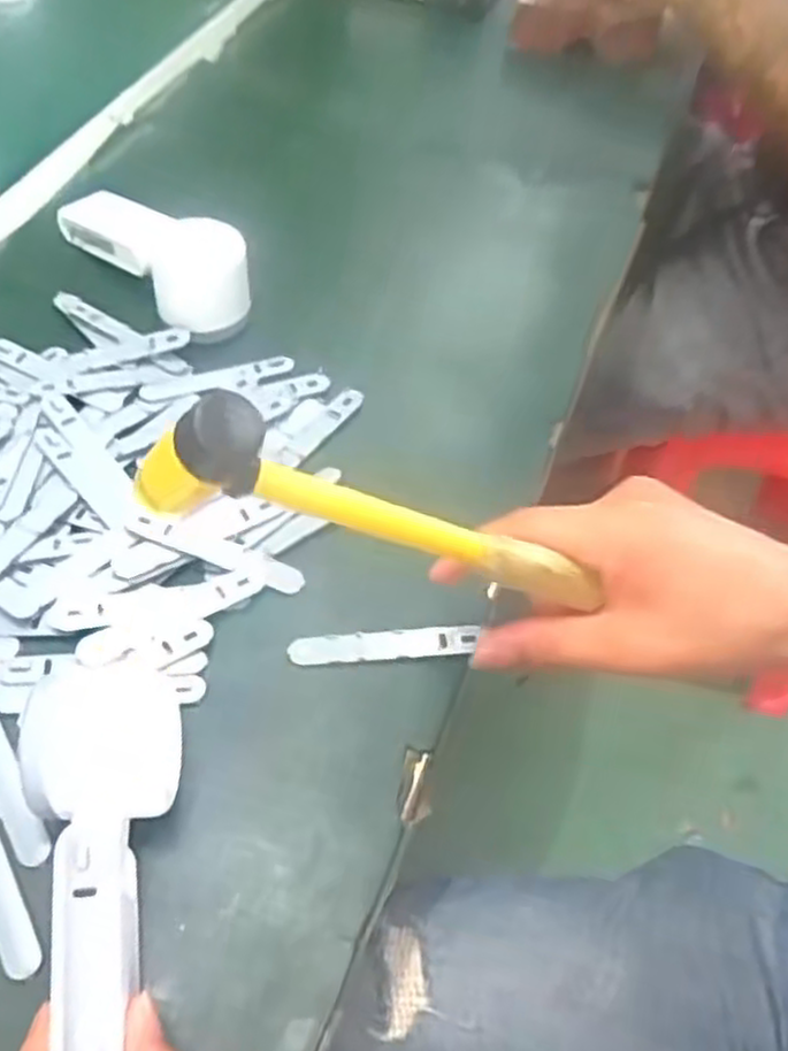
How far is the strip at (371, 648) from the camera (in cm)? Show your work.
Edges: (286, 653), (477, 640)
Real size: about 9.1 cm
Size in pixels = sqrt((477 - 286)^2 + (653 - 640)^2) = 191 px
Focal length: about 850 px
Depth = focal length * real size / size in pixels = 850 * 9.1 / 191 = 40.5 cm
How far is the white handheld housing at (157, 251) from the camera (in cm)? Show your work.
Edges: (86, 195), (241, 327)
Real size: about 13.3 cm
Size in pixels = sqrt((241 - 86)^2 + (327 - 195)^2) = 204 px
Depth = focal length * real size / size in pixels = 850 * 13.3 / 204 = 55.4 cm
